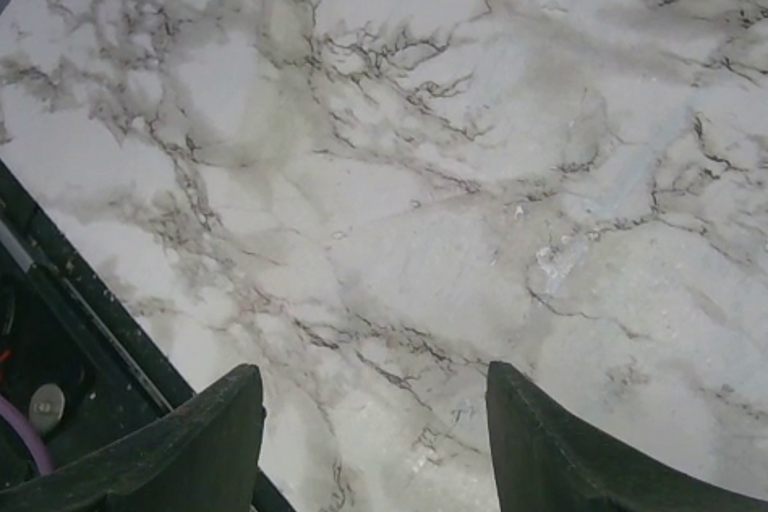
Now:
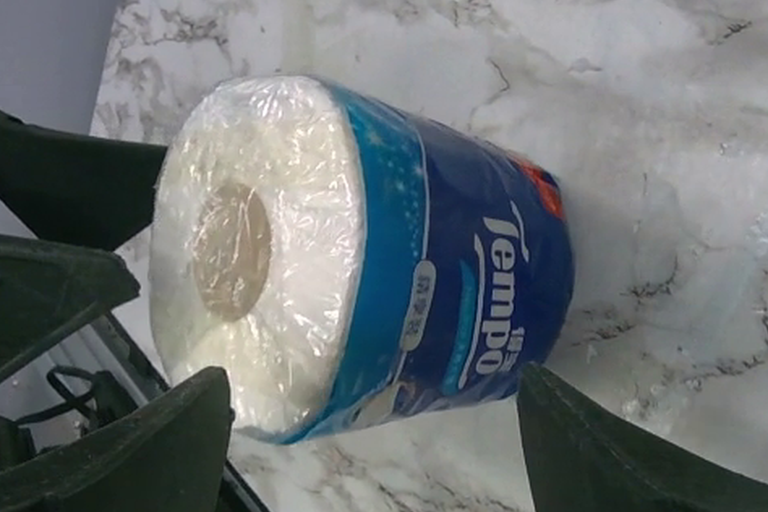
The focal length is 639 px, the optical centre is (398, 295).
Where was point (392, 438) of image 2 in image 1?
[318, 276]
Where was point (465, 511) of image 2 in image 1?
[379, 338]
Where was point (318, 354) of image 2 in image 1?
moved
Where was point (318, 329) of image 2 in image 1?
moved
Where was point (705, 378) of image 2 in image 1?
[604, 231]
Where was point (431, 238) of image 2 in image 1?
moved
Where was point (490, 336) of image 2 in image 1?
moved
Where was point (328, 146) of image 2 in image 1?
moved
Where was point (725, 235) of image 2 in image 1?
[635, 134]
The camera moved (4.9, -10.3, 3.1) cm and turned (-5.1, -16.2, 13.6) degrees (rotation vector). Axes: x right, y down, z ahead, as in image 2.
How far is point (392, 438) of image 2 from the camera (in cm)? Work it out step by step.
Same point in image 1: (318, 276)
Lens distortion: small
Corrected for the turn = (318, 276) rotated by (5.1, 16.2, -13.6) degrees = (489, 217)
Disparity in y = 217 − 438 = -221 px
Pixels from centre = 217 − 295 = -78 px
Depth = (focal length × move down − pixels from centre × move ahead) / disparity = (639 × (-10.3) − (-78) × 3.1) / (-221) = (-6581.7 − (-241.8)) / (-221) = -6339.9 / (-221) = 28.7 cm
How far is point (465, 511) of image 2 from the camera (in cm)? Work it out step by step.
Same point in image 1: (379, 338)
Lens distortion: small
Corrected for the turn = (379, 338) rotated by (5.1, 16.2, -13.6) degrees = (566, 263)
Disparity in y = 263 − 511 = -248 px
Pixels from centre = 263 − 295 = -32 px
Depth = (focal length × move down − pixels from centre × move ahead) / disparity = (639 × (-10.3) − (-32) × 3.1) / (-248) = (-6581.7 − (-99.2)) / (-248) = -6482.5 / (-248) = 26.1 cm
